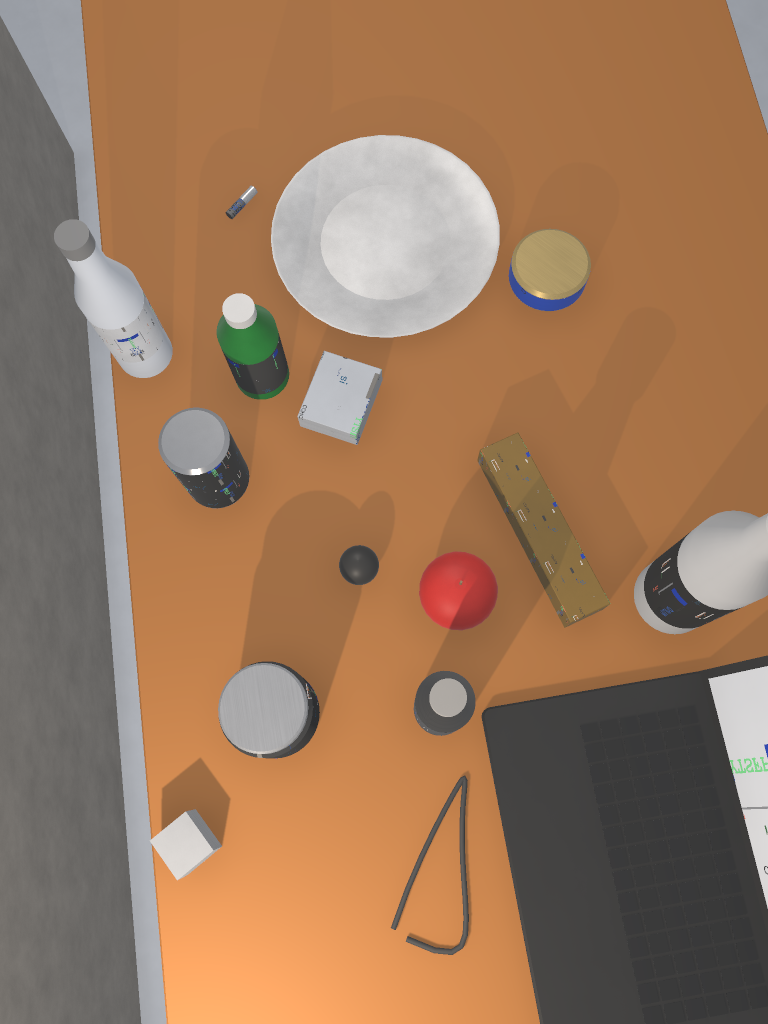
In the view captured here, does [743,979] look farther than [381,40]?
No

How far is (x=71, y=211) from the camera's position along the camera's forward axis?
197.6cm

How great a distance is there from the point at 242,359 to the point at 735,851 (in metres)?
0.65

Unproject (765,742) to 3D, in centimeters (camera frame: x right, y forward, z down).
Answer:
(33.9, 81.3, 20.5)

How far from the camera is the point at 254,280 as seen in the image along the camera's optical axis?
3.339 feet

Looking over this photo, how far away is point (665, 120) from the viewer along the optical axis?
106.3cm

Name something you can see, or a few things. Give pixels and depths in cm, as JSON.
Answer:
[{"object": "jar", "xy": [268, 710], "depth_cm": 79.8}, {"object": "ball", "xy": [359, 565], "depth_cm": 89.0}]

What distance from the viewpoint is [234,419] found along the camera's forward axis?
975 millimetres

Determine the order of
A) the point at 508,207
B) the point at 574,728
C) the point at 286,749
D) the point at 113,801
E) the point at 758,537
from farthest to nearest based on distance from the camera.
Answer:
the point at 113,801 → the point at 508,207 → the point at 574,728 → the point at 286,749 → the point at 758,537

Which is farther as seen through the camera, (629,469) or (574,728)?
(629,469)

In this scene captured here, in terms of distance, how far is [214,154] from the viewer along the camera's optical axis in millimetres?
1062

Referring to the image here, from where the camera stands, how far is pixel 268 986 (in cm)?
82.9

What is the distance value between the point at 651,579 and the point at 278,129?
668 mm

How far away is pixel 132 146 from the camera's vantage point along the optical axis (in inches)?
42.00

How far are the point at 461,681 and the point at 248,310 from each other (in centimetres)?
38.6

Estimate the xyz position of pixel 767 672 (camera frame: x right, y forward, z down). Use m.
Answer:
(0.338, 0.807, 0.142)

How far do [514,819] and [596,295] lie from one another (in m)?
0.56

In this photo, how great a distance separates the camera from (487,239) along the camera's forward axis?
1.01m
